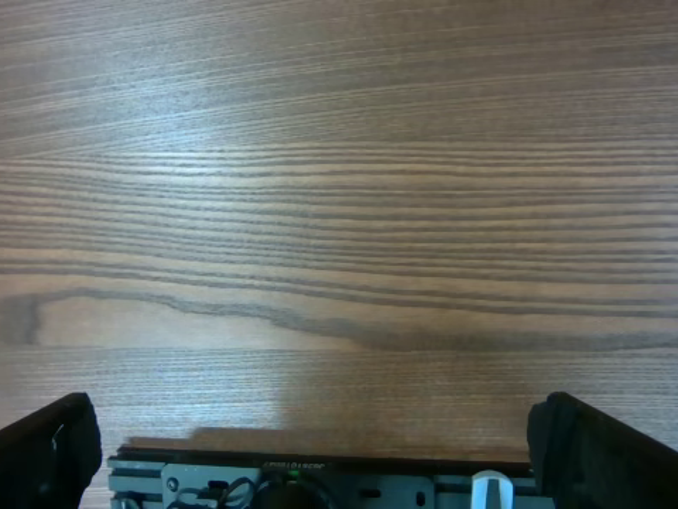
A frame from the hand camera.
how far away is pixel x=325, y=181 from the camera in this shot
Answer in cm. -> About 32.6 centimetres.
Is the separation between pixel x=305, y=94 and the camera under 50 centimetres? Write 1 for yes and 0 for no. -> 1
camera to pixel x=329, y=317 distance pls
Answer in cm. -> About 33.5 centimetres.
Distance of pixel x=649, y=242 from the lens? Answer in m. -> About 0.309 metres.
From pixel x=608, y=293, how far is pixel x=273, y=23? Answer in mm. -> About 296 millimetres.
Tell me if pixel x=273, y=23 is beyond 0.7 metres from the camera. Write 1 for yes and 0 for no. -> 0
